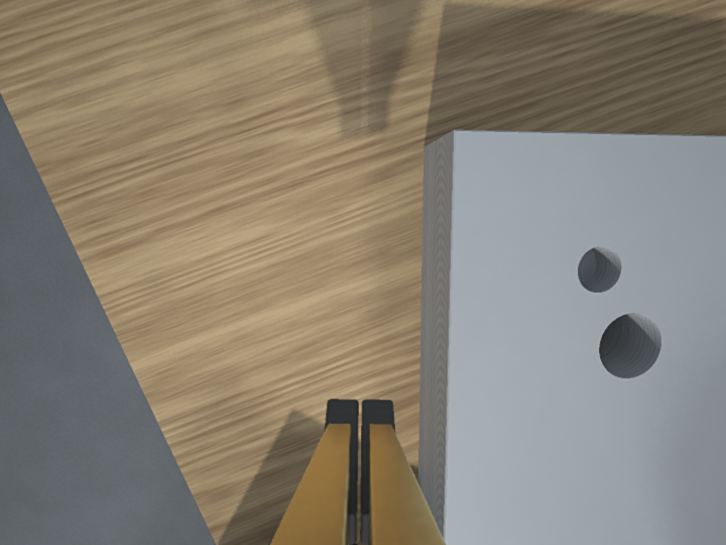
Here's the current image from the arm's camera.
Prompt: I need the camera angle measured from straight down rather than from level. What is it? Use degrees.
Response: 10°.

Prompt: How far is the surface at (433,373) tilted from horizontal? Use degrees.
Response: 90°.

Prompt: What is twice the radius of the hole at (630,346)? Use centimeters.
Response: 2.4cm.

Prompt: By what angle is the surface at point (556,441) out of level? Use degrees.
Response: 0°.

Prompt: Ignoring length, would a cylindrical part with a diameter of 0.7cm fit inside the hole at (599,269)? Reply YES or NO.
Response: YES.

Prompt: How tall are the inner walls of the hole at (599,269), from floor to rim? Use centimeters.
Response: 1.3cm.

